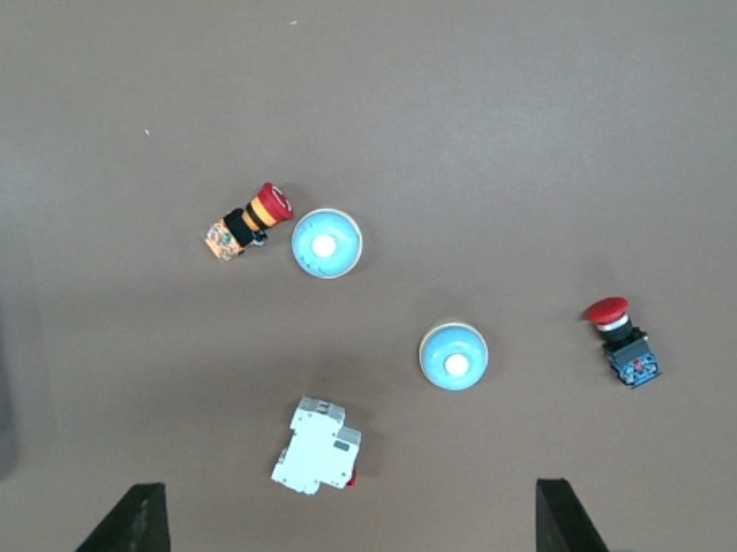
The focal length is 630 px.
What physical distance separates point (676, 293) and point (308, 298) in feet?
1.121

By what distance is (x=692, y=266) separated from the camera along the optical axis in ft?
1.852

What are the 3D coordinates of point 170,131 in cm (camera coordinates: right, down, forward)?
(-18.0, -13.2, 57.6)

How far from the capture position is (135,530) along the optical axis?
0.134m

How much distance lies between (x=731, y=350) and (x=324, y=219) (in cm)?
39.7

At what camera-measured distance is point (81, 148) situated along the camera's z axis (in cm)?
58.2

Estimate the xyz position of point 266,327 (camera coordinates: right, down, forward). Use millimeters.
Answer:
(-96, 49, 596)

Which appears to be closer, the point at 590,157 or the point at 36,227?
the point at 590,157

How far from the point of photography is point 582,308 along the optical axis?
22.69 inches

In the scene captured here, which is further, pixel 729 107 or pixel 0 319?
pixel 0 319

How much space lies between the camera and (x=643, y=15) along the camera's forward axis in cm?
53.7

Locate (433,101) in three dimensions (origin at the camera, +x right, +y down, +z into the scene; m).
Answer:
(0.058, -0.157, 0.559)

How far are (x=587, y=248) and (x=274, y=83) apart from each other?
0.322m

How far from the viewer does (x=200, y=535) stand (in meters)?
0.627

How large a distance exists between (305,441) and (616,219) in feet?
1.141

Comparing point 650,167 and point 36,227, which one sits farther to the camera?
point 36,227

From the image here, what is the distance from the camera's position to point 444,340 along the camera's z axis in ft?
1.834

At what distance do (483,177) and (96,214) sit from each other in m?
0.360

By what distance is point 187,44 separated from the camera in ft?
1.851

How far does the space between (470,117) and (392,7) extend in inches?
4.68

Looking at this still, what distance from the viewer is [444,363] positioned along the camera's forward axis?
55.4cm
